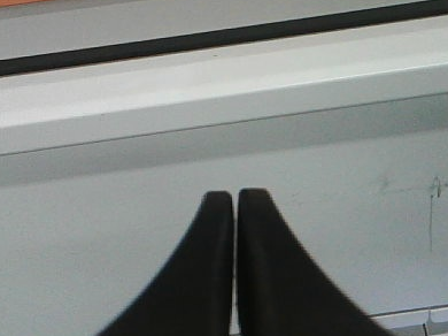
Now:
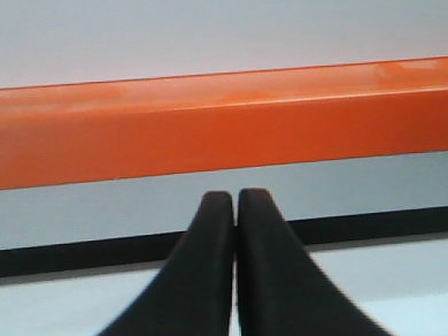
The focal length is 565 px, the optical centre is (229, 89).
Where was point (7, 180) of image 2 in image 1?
out of view
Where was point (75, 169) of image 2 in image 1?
out of view
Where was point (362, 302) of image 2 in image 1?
[339, 46]
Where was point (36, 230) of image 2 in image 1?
[167, 23]
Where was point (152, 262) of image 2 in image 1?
[227, 43]
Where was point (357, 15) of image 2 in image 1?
out of view
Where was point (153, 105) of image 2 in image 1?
out of view
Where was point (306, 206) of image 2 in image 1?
[308, 3]
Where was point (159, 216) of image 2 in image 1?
[229, 13]
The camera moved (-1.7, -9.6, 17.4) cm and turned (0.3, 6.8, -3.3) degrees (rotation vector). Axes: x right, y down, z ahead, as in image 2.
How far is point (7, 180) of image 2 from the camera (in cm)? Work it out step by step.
Match in image 1: out of view, so can't triangulate
Depth by eye ≈ 16.7 cm
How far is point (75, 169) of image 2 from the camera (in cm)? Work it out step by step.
Match in image 1: out of view, so can't triangulate
Depth by eye ≈ 16.8 cm
